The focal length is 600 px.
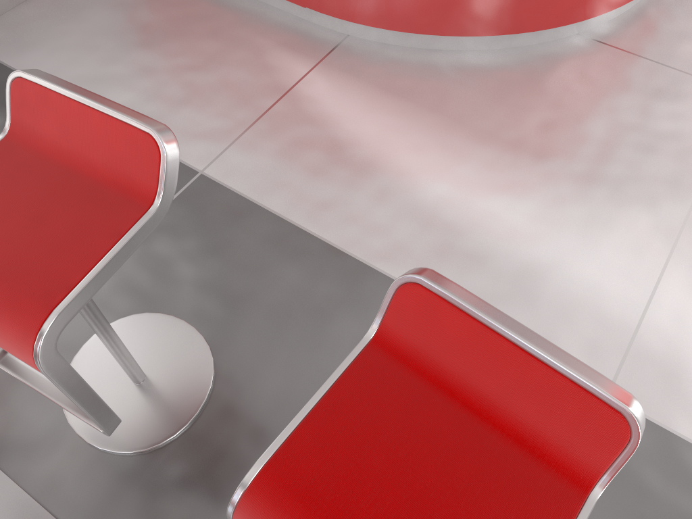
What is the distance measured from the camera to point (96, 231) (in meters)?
1.07

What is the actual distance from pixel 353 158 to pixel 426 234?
0.42m

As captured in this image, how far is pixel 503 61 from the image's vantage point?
248 cm

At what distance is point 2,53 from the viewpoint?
2.52m

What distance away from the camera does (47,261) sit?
103 centimetres

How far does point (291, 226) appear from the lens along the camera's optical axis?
6.58 feet

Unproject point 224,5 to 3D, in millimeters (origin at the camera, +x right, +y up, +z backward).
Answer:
(-547, 1144, -2701)

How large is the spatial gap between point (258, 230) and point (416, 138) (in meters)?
0.70

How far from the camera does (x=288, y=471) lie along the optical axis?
0.84 m

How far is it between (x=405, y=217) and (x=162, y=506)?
3.73 feet

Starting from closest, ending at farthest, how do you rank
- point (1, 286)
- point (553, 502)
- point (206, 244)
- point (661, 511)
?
point (553, 502) < point (1, 286) < point (661, 511) < point (206, 244)

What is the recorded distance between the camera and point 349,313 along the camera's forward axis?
1816 millimetres

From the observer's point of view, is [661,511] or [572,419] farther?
[661,511]

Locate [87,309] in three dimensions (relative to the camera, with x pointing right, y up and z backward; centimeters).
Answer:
(-57, -11, -133)

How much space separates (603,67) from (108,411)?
2.25 metres

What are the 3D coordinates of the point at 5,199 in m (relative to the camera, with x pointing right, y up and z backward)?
(-0.63, 0.11, -1.11)

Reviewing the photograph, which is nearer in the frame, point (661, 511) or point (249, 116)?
point (661, 511)

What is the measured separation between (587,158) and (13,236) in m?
1.87

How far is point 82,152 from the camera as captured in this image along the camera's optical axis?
3.76 ft

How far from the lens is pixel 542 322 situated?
1.80 metres

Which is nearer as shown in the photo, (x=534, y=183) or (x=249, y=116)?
(x=534, y=183)

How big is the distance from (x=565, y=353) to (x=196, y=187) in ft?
5.13

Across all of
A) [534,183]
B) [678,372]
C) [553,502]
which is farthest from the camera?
[534,183]
